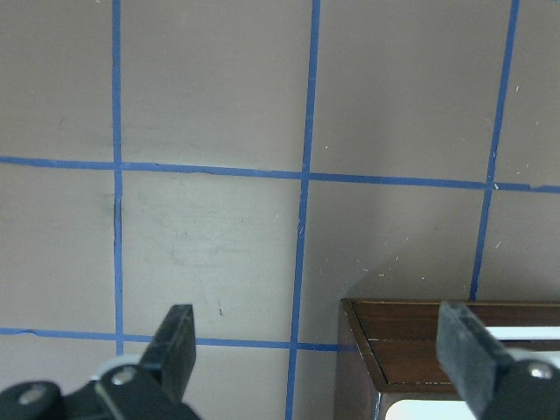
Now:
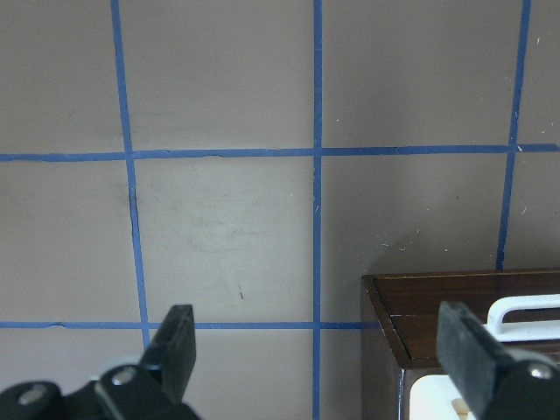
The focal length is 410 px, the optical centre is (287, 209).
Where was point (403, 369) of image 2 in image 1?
[380, 393]
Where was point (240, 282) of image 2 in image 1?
[220, 298]
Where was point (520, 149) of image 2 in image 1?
[496, 187]
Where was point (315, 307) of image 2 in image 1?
[293, 327]
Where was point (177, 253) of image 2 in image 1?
[158, 266]
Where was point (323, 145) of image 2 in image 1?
[311, 170]
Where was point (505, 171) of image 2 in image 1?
[481, 206]
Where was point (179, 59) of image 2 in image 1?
[177, 75]
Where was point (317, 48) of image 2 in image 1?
[311, 77]
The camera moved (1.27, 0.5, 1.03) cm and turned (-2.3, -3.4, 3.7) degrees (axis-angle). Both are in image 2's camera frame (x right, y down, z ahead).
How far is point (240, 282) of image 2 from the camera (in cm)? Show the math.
Same point in image 1: (220, 298)
Lens distortion: small
Corrected for the turn = (220, 298) rotated by (2.3, 3.4, -3.7) degrees = (250, 284)
Parallax in x = 250 - 240 = 10 px
Pixels from centre = 250 - 287 = -37 px
Depth = (focal length * move right - pixels from centre * move ahead) / parallax = (410 * 1.27 - (-37) * 1.03) / 10 = (520.7 - (-38.11)) / 10 = 558.81 / 10 = 55.9 cm
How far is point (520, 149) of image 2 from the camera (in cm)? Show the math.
Same point in image 1: (496, 187)
Lens distortion: small
Corrected for the turn = (496, 187) rotated by (2.3, 3.4, -3.7) degrees = (526, 155)
Parallax in x = 526 - 520 = 6 px, too small to triangulate
Depth by eye ≈ 50.5 cm
